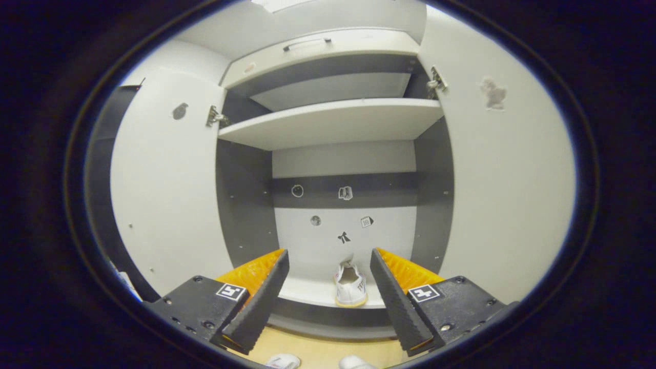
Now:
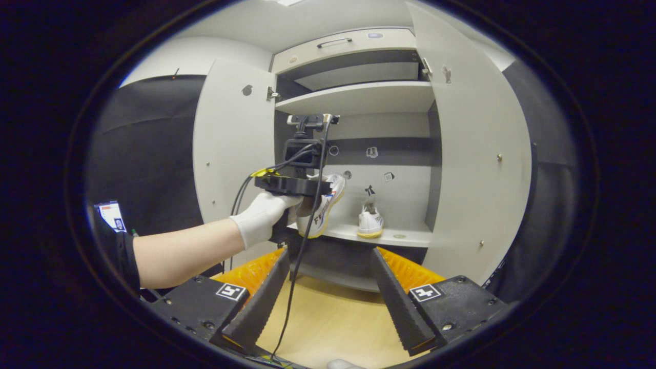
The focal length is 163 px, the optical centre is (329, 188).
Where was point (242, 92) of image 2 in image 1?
[172, 114]
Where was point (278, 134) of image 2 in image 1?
[222, 173]
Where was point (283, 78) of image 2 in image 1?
[235, 94]
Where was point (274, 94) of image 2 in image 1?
[219, 116]
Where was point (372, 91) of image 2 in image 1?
[355, 114]
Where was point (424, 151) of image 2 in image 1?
[409, 190]
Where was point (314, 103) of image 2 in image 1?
[275, 129]
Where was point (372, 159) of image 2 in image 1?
[346, 202]
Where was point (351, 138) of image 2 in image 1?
[318, 174]
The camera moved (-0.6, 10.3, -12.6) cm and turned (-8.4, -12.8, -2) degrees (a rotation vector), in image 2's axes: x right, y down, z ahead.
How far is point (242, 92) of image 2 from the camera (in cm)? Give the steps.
Same point in image 1: (172, 114)
Lens distortion: too large to triangulate
Depth by eye ≈ 33.1 cm
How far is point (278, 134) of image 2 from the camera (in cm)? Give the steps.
Same point in image 1: (222, 173)
Lens distortion: too large to triangulate
Depth by eye ≈ 49.2 cm
